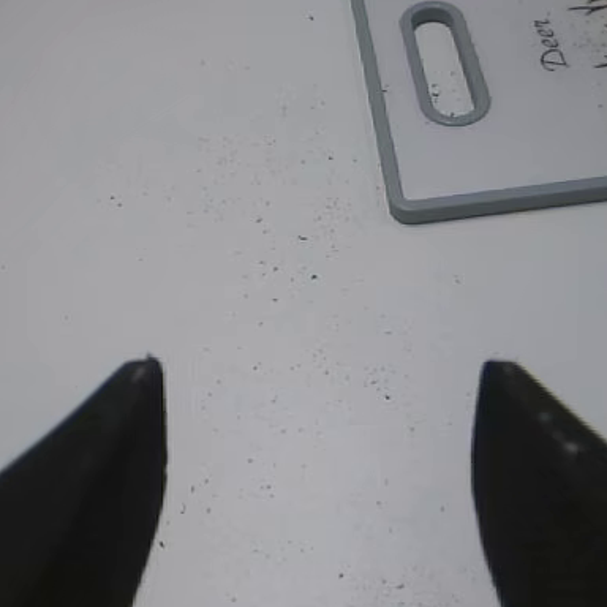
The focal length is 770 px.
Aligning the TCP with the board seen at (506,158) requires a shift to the right.
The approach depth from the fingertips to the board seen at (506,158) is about 30.2 cm.
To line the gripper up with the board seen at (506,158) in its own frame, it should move 10.4 cm to the right and 4.7 cm down.
